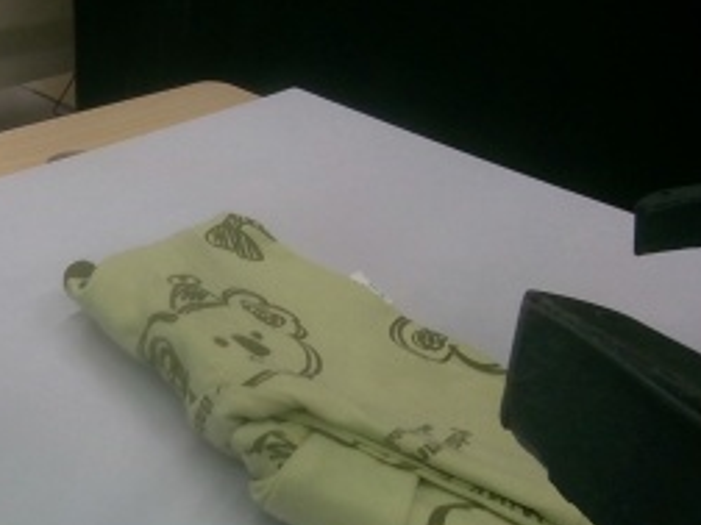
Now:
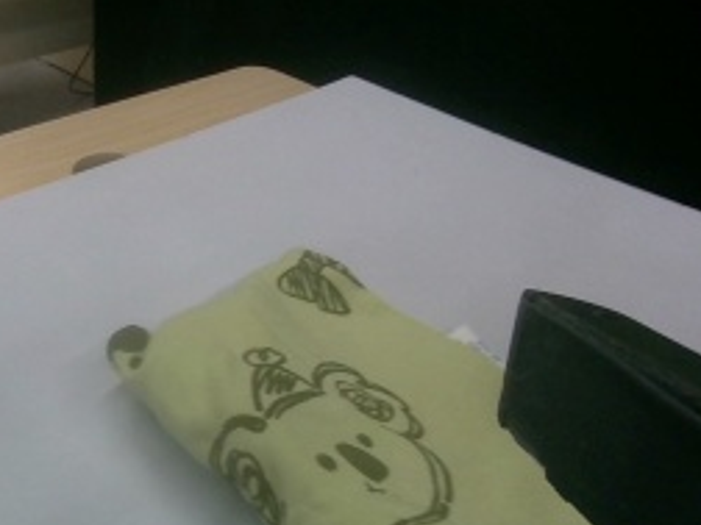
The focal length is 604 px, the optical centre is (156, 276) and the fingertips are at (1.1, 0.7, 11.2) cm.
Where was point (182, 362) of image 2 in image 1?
[118, 282]
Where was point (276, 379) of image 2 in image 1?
[191, 292]
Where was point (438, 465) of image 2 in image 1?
[313, 353]
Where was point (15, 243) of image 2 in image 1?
out of view
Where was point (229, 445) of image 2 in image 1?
[150, 335]
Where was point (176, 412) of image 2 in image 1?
[112, 316]
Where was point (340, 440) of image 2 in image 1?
[236, 332]
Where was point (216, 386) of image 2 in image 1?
[144, 297]
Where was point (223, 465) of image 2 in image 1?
[147, 351]
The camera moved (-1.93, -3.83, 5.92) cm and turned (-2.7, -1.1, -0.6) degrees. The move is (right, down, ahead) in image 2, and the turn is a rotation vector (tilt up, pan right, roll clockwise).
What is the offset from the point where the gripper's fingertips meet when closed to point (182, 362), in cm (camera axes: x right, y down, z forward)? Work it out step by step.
In image 1: (118, 282)
Lens distortion: small
Without the rotation = (118, 282) rotated by (2.7, 1.1, 0.6) degrees = (130, 253)
Shift in y = 253 - 362 = -109 px
Pixels from centre = 253 - 276 = -23 px
Depth = (focal length * move down - pixels from centre * move ahead) / shift = (604 * (-3.83) - (-23) * 5.92) / (-109) = (-2313.32 - (-136.16)) / (-109) = -2177.16 / (-109) = 20.0 cm
Right of the camera = (x - centre x) * depth / focal length = (182 - 156) * 20.0 / 604 = 0.9 cm
Down from the camera = (y - centre y) * depth / focal length = (362 - 276) * 20.0 / 604 = 2.8 cm
Offset = (right, down, depth) - fingertips = (0.9, 2.8, 20.0) - (1.1, 0.7, 11.2) = (-0.2, 2.1, 8.8) cm
Between the fingers? no
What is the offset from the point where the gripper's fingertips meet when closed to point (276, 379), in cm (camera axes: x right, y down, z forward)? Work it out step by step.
In image 1: (191, 292)
Lens distortion: small
Without the rotation = (191, 292) rotated by (2.7, 1.1, 0.6) degrees = (203, 264)
Shift in y = 264 - 379 = -115 px
Pixels from centre = 264 - 276 = -12 px
Depth = (focal length * move down - pixels from centre * move ahead) / shift = (604 * (-3.83) - (-12) * 5.92) / (-115) = (-2313.32 - (-71.04)) / (-115) = -2242.28 / (-115) = 19.5 cm
Right of the camera = (x - centre x) * depth / focal length = (276 - 156) * 19.5 / 604 = 3.9 cm
Down from the camera = (y - centre y) * depth / focal length = (379 - 276) * 19.5 / 604 = 3.3 cm
Offset = (right, down, depth) - fingertips = (3.9, 3.3, 19.5) - (1.1, 0.7, 11.2) = (2.8, 2.6, 8.3) cm
Between the fingers? no
